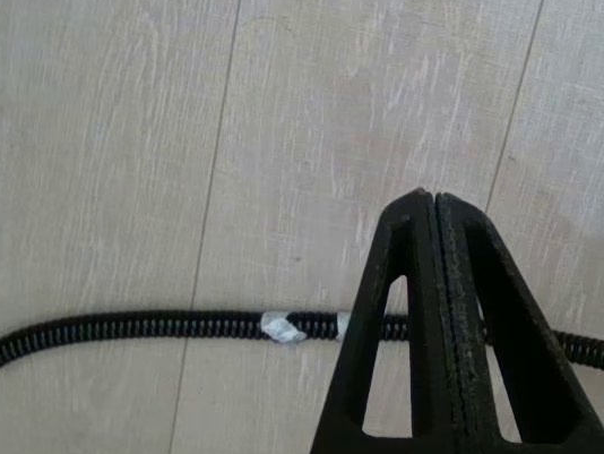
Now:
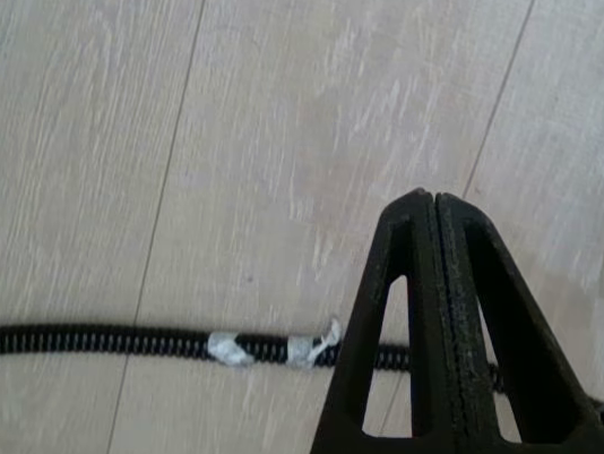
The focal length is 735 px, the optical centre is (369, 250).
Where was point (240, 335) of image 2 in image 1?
[291, 314]
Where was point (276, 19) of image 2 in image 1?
[308, 7]
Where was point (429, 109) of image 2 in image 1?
[458, 81]
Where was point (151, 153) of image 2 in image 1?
[199, 142]
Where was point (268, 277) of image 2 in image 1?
[315, 256]
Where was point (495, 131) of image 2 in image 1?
[524, 99]
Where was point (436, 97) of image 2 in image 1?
[464, 70]
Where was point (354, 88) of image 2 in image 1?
[386, 67]
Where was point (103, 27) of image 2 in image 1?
[150, 27]
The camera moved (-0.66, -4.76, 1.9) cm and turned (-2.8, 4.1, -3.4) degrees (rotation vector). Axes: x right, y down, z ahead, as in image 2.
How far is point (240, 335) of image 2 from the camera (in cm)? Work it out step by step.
In image 1: (291, 314)
Lens distortion: small
With the camera's turn undone = (291, 314) rotated by (2.8, -4.1, 3.4) degrees = (235, 272)
Disparity in y = 272 − 335 = -63 px
Pixels from centre = 272 − 250 = 22 px
Depth = (focal length × move down − pixels from centre × move ahead) / disparity = (735 × (-4.76) − 22 × 1.9) / (-63) = (-3498.6 − 41.8) / (-63) = -3540.4 / (-63) = 56.2 cm
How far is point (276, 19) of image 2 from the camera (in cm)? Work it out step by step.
In image 1: (308, 7)
Lens distortion: small
With the camera's turn undone = (308, 7) rotated by (2.8, -4.1, 3.4) degrees = (269, -41)
Disparity in y = -41 − 19 = -60 px
Pixels from centre = -41 − 250 = -291 px
Depth = (focal length × move down − pixels from centre × move ahead) / disparity = (735 × (-4.76) − (-291) × 1.9) / (-60) = (-3498.6 − (-552.9)) / (-60) = -2945.7 / (-60) = 49.1 cm
